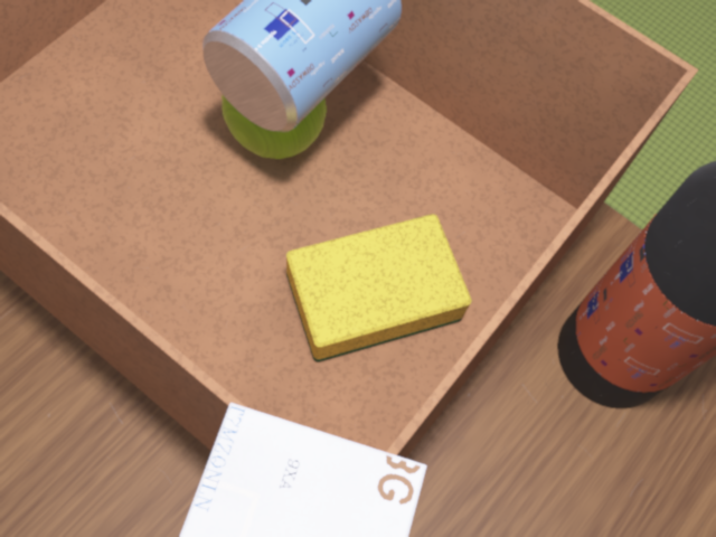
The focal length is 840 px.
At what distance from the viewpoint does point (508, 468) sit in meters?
0.527

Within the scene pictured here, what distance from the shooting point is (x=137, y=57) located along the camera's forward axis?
631 millimetres

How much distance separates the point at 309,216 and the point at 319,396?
0.426 feet

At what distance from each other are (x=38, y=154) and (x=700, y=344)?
1.469 ft

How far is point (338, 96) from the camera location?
24.83 inches

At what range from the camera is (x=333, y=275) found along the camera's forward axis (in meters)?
0.532

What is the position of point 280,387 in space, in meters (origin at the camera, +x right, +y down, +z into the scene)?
(-0.050, 0.076, 0.533)

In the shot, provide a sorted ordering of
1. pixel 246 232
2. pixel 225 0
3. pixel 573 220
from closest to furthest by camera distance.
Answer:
pixel 573 220 < pixel 246 232 < pixel 225 0

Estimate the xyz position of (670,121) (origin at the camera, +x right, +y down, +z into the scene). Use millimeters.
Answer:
(625, -294, 1673)

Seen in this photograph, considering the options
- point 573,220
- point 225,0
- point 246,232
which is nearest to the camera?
point 573,220

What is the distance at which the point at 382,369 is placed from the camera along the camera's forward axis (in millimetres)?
544

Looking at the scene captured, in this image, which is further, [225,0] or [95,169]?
[225,0]

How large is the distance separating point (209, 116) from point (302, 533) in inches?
17.14

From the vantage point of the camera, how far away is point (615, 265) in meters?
0.474

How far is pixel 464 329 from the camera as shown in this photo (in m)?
0.560

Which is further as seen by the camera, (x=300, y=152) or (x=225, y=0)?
(x=225, y=0)

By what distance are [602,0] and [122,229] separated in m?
1.503

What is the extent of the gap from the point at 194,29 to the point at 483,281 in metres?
0.296

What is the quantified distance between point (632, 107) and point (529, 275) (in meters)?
0.167

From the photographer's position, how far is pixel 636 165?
1.622m

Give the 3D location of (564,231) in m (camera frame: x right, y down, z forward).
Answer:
(0.100, -0.018, 0.406)

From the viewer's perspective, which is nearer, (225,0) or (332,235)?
(332,235)

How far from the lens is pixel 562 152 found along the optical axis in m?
0.572
